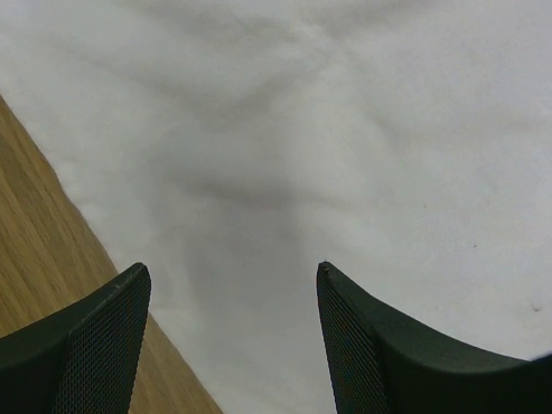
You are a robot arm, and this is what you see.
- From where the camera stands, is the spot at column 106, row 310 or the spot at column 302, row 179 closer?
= spot at column 106, row 310
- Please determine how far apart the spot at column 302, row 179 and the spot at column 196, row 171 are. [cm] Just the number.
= 4.3
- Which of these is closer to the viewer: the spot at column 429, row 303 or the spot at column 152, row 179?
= spot at column 152, row 179
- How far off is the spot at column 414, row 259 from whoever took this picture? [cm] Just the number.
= 19.3
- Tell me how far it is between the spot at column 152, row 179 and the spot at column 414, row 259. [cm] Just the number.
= 11.6
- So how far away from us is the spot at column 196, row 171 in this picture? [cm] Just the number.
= 17.4
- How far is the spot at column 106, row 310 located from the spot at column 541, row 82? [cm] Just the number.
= 17.7
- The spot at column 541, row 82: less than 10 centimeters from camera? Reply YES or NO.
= NO
